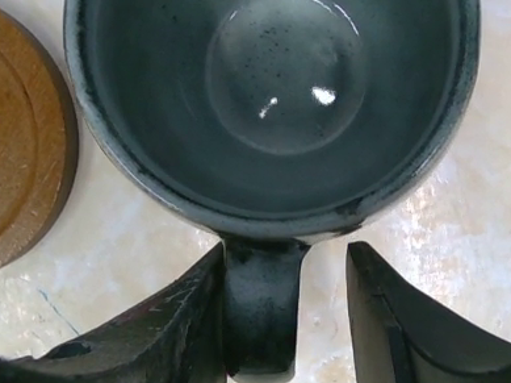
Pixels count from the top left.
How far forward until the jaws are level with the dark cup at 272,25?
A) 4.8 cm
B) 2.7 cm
B) 2.7 cm
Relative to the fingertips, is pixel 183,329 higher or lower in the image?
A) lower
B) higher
A) lower
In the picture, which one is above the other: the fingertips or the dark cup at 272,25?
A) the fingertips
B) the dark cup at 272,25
B) the dark cup at 272,25
